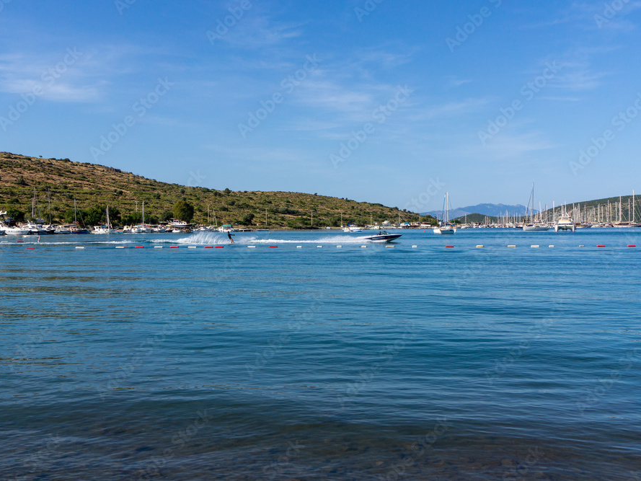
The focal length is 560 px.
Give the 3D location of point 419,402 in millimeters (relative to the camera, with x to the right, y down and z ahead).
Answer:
(1930, 3172, 11003)

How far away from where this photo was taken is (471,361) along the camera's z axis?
14.5 meters

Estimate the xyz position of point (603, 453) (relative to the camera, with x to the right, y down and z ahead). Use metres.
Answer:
(4.29, 3.23, 8.53)

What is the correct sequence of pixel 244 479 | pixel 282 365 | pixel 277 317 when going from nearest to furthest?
pixel 244 479 → pixel 282 365 → pixel 277 317

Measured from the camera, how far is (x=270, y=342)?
16987 mm

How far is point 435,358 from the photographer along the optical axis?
14.8 meters

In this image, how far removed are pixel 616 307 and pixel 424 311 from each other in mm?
8852

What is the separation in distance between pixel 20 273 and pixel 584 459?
140 feet

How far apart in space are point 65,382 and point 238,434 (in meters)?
5.28

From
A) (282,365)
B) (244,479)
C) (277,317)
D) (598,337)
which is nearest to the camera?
(244,479)

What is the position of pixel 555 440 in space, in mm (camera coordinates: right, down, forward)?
(3754, 3204, 8992)

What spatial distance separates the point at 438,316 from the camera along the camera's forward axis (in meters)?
22.0

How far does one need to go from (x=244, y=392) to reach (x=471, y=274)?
33439 mm

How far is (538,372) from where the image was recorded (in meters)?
13.4

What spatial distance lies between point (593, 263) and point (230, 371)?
50.5 metres

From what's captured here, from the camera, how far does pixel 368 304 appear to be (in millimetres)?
25886

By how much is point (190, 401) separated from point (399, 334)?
893 cm

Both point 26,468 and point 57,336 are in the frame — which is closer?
point 26,468

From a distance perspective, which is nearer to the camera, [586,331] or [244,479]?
[244,479]

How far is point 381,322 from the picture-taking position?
20.7 m

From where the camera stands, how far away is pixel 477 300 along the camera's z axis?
2713cm

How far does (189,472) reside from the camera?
7932 mm

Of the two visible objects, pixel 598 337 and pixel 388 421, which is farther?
pixel 598 337
